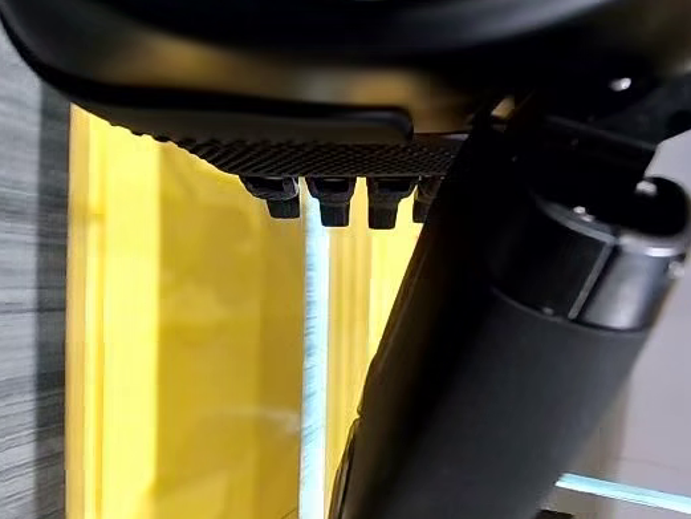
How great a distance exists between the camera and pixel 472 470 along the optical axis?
0.220 ft

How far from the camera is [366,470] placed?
2.98 inches

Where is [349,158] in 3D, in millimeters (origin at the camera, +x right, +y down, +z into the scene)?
(1, -21, 82)

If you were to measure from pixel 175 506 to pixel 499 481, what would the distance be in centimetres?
72.7

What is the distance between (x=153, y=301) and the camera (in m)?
0.61

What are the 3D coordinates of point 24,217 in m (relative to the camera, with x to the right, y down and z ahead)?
(-0.487, -0.065, 0.637)

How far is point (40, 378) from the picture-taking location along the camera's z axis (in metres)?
0.66

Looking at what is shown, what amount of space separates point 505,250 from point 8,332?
30.75 inches

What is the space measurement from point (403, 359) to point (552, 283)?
27 mm

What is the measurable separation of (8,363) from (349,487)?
74.7 cm

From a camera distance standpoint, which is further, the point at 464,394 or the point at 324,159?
the point at 324,159

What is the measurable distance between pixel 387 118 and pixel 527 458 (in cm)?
5.8

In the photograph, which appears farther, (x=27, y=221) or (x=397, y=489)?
(x=27, y=221)

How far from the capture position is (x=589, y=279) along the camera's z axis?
0.05 m

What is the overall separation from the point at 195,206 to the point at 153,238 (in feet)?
0.30

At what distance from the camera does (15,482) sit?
2.080 ft

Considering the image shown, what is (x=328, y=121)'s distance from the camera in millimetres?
61

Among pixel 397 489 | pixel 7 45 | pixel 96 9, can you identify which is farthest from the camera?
pixel 7 45

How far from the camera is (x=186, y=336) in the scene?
0.66 m

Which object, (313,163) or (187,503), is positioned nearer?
(313,163)

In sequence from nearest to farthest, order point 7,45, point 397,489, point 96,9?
point 96,9, point 397,489, point 7,45

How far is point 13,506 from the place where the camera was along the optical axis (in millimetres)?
631

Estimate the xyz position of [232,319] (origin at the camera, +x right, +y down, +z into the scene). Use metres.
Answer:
(-0.202, 0.109, 0.742)
